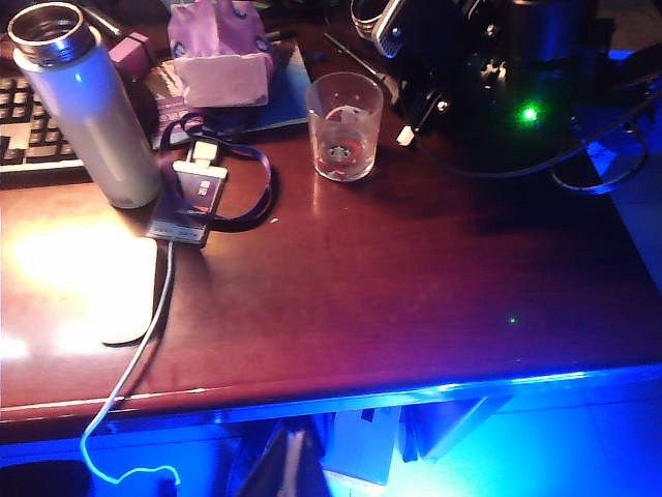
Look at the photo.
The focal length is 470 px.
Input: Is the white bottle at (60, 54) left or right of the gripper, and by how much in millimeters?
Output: Compared with the fingertips, the white bottle at (60, 54) sits off to the side by 206 mm to the left.
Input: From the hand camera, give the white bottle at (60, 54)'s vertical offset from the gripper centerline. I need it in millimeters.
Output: The TCP, moving up or down in the tool frame to center on the white bottle at (60, 54), needs to go 36 mm up.
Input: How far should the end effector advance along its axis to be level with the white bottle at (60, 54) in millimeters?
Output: Depth-wise, along the approach, the white bottle at (60, 54) lies in front of the fingers by 319 mm.
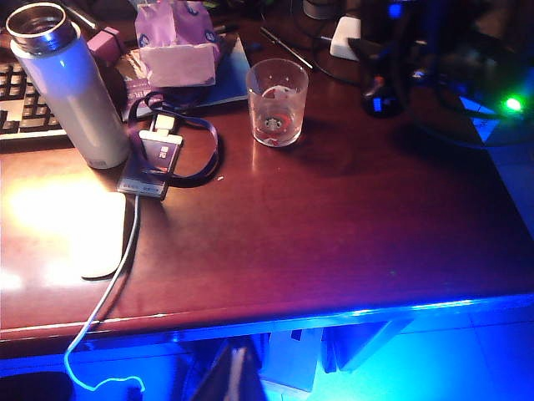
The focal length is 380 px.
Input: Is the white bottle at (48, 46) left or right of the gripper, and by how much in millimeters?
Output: Compared with the fingertips, the white bottle at (48, 46) sits off to the side by 207 mm to the left.
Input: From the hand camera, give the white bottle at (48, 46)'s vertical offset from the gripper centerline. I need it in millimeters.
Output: The TCP, moving up or down in the tool frame to center on the white bottle at (48, 46), needs to go 33 mm up.
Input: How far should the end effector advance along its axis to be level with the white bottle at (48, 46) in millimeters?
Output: Depth-wise, along the approach, the white bottle at (48, 46) lies in front of the fingers by 319 mm.
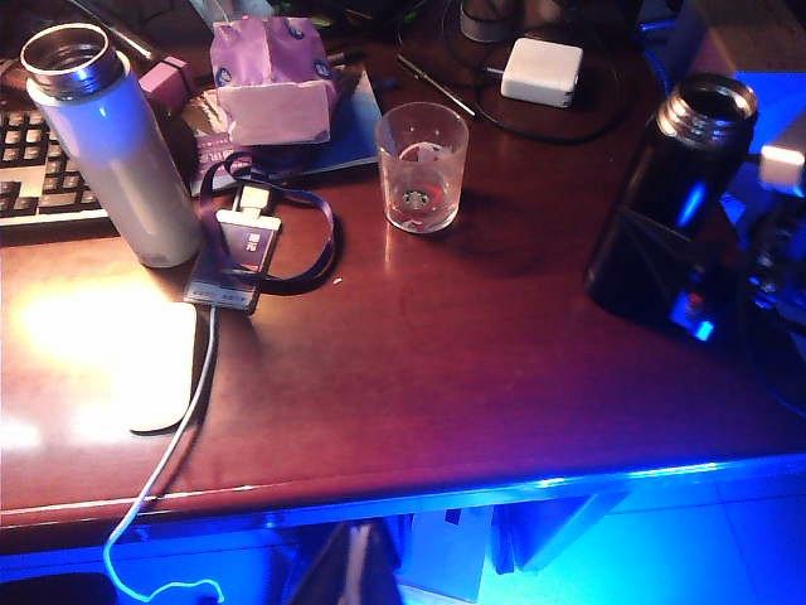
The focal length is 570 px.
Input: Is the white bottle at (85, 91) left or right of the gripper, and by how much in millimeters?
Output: Compared with the fingertips, the white bottle at (85, 91) sits off to the side by 205 mm to the left.
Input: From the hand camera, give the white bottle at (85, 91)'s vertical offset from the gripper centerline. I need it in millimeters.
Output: The TCP, moving up or down in the tool frame to center on the white bottle at (85, 91), needs to go 20 mm up.
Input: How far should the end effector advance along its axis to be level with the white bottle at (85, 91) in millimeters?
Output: Depth-wise, along the approach, the white bottle at (85, 91) lies in front of the fingers by 323 mm.
